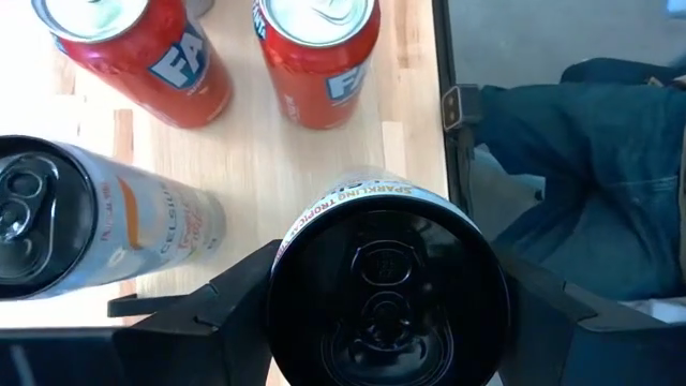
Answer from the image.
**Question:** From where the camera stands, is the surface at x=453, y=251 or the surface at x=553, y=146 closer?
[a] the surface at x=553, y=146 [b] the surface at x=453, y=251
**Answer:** [b] the surface at x=453, y=251

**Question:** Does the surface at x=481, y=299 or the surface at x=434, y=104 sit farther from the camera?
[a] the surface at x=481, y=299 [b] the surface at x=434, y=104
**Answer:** [b] the surface at x=434, y=104

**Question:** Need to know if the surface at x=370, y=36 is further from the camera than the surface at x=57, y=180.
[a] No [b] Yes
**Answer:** [b] Yes

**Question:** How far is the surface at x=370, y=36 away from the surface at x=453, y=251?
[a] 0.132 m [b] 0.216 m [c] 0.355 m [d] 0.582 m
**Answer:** [a] 0.132 m

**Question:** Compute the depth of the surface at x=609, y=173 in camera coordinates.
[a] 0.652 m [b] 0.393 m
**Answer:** [a] 0.652 m

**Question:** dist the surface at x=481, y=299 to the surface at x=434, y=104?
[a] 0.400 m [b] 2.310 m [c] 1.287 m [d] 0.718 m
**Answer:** [a] 0.400 m

